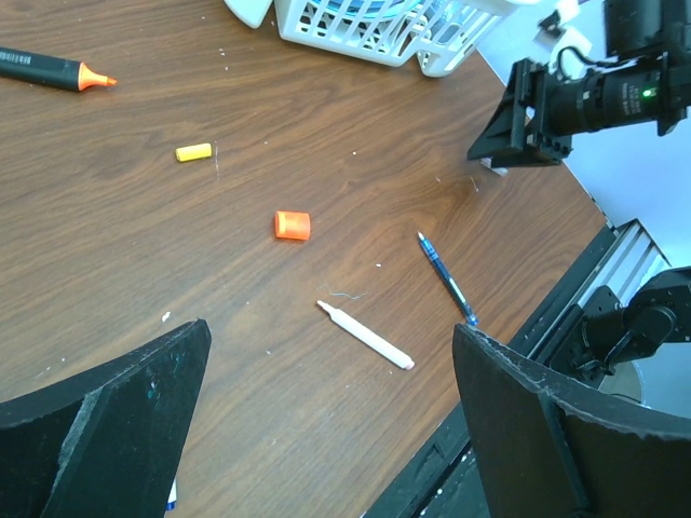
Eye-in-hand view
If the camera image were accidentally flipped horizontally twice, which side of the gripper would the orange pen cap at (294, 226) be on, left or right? left
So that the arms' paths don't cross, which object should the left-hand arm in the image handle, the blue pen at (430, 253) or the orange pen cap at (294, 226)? the orange pen cap
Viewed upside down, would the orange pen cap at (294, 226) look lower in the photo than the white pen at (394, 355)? yes
